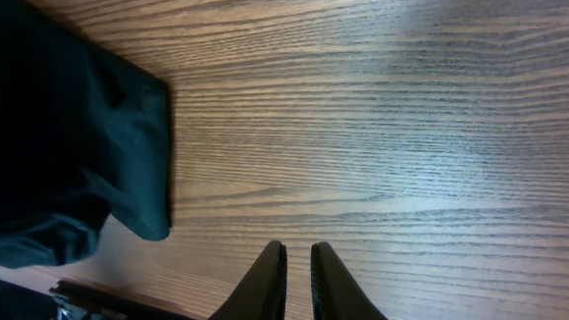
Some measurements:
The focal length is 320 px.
The approach-axis offset between the TCP and the black garment @ (x=78, y=146) is 153 mm.
The left-right offset of the black garment @ (x=78, y=146) with respect to the end effector is 174 mm to the left.
